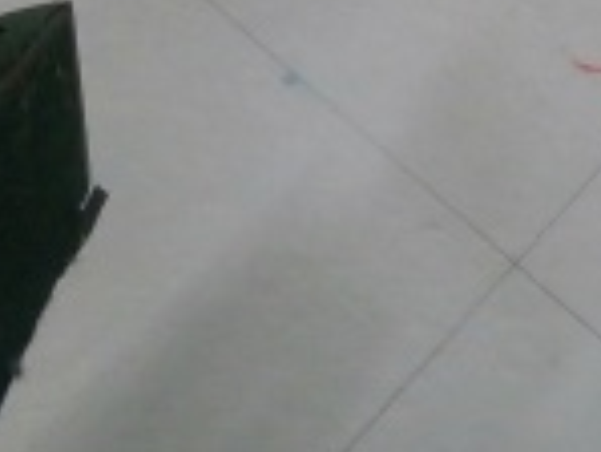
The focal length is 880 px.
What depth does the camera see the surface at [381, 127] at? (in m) Roughly 0.151 m.
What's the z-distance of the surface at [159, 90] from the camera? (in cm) 15.3 cm or so.
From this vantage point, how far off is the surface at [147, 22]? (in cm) It's roughly 15.8 cm from the lens.
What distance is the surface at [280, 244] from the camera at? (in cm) Looks like 14.3 cm.
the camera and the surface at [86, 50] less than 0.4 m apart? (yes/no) yes
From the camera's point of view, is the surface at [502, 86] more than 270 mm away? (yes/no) no
